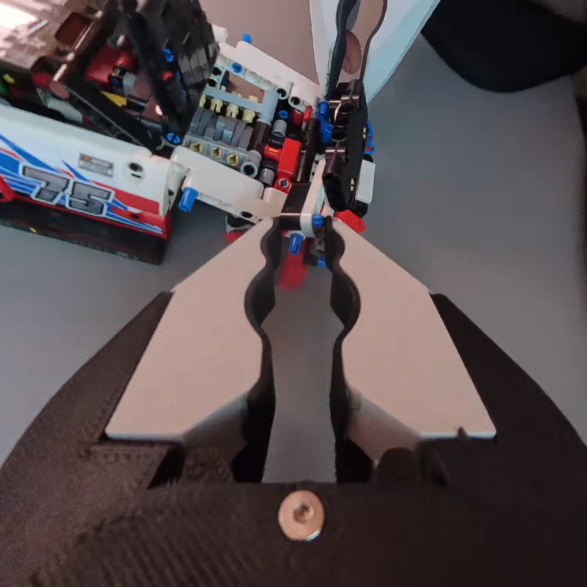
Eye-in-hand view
<question>Between point (7, 66) and point (369, 466), which is further from where the shot was taken?</question>
<answer>point (369, 466)</answer>
<question>How much is the distance from point (249, 234) to point (153, 354)? Round it.</question>
<answer>roughly 2 in</answer>
<question>Is point (233, 319) less than 8 in out from the lens?</question>
<answer>yes</answer>
<question>Say the depth of point (158, 146). Round it.</question>
<answer>roughly 6 in</answer>
